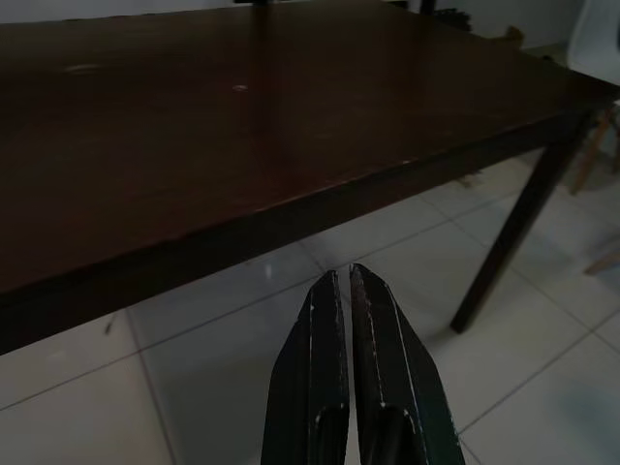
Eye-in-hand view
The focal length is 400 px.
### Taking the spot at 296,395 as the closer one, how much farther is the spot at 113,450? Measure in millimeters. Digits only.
734

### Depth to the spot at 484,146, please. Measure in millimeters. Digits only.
431

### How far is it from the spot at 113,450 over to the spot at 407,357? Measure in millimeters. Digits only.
943

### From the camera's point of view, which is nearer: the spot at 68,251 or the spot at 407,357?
spot at 407,357

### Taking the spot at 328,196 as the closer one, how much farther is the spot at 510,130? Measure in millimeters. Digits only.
101

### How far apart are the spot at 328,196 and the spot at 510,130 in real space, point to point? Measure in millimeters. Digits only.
251

